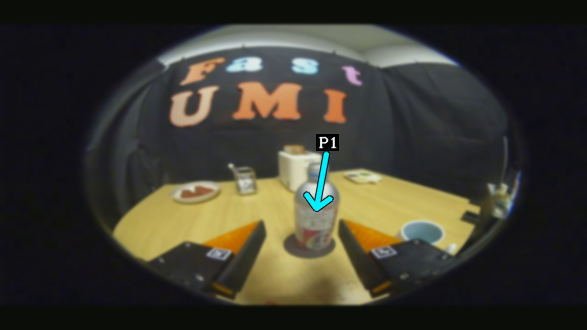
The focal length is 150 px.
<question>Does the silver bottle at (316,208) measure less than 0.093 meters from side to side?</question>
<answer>Yes</answer>
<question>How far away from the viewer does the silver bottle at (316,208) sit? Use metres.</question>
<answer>0.190</answer>
